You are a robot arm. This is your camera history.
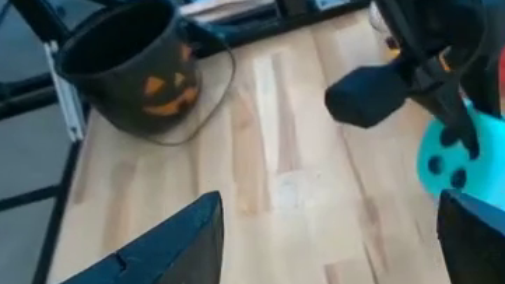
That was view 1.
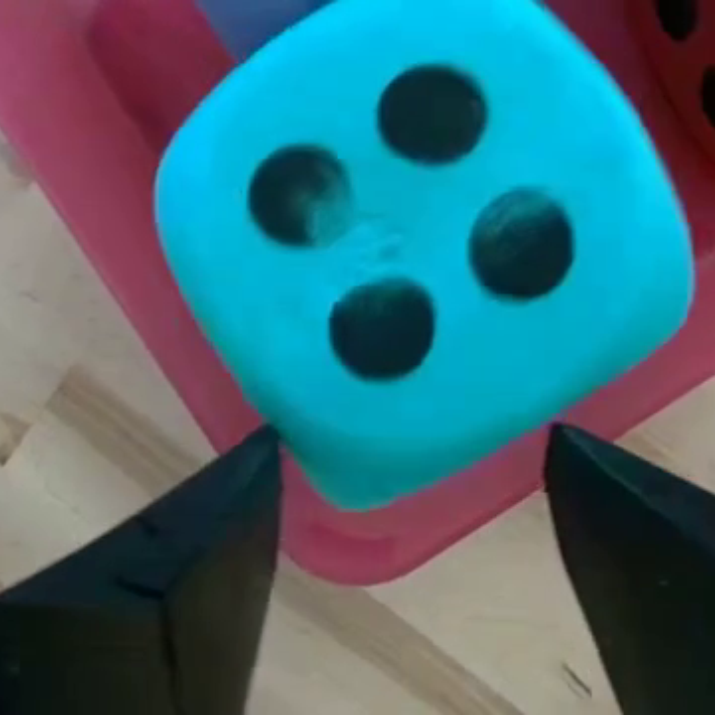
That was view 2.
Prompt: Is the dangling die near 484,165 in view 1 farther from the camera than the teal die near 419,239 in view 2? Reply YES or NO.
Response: YES.

